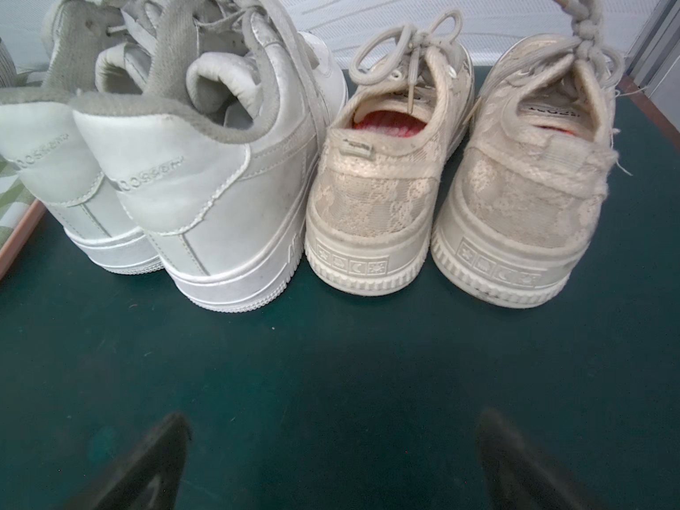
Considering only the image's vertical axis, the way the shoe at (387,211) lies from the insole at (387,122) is down.
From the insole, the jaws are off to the left as seen in the photo.
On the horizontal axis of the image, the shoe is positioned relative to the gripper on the right.
